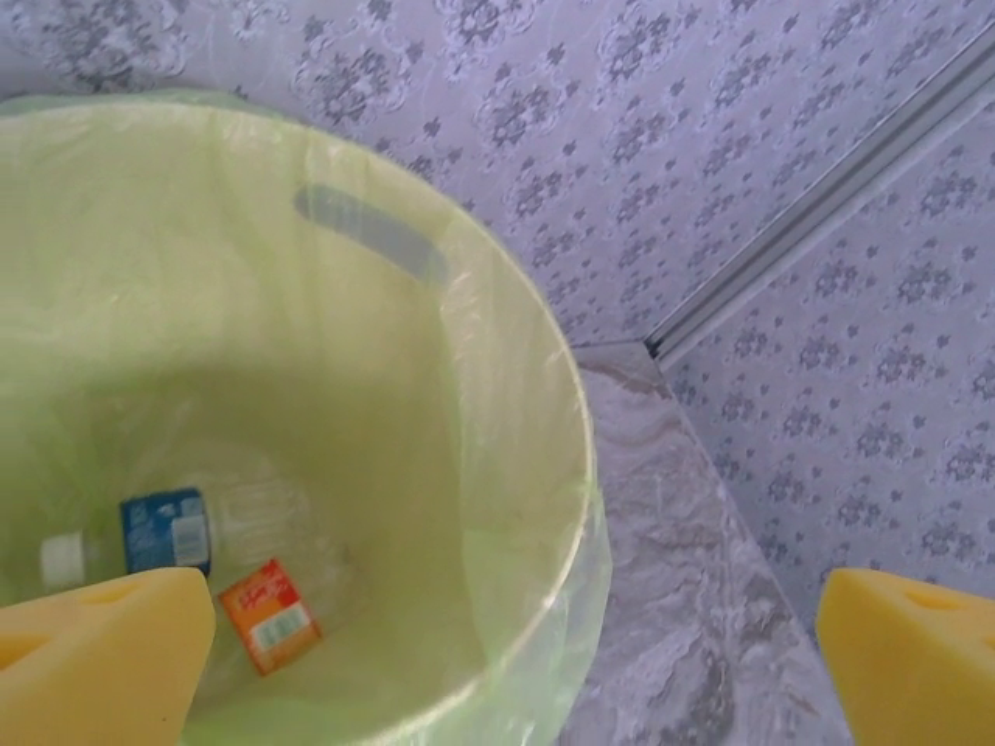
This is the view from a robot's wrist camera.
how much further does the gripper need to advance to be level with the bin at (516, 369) Still 20.7 cm.
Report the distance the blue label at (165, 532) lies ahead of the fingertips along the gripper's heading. 22.6 cm or so.
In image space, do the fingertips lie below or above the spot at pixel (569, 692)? In the image, the fingertips are above the spot at pixel (569, 692).
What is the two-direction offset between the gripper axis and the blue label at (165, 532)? You'd move 21.5 cm to the left and 18.0 cm down.
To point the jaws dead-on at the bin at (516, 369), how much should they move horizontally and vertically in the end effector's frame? The in-plane displacement from the gripper axis to the bin at (516, 369) amounts to 0.2 cm to the right and 5.8 cm down.
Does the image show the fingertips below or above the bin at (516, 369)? The fingertips appear below the bin at (516, 369) in the image.
